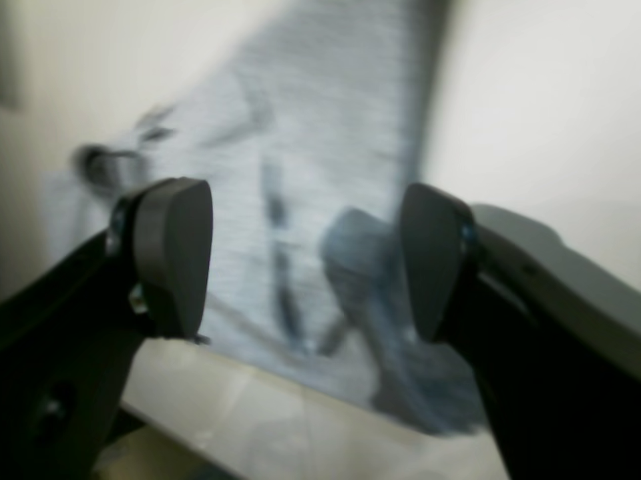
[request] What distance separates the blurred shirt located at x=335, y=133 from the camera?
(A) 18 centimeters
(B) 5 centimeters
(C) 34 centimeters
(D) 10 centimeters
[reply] A
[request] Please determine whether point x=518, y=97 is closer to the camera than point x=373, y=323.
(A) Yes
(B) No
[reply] A
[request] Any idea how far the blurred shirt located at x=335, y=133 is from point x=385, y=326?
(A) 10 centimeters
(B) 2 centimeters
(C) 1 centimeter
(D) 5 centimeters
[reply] A
